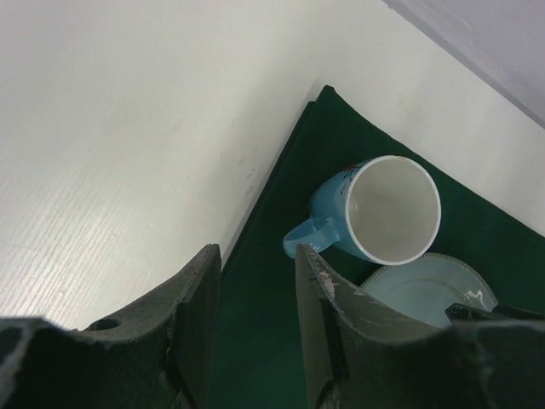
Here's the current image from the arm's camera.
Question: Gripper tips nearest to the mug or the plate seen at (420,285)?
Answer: the mug

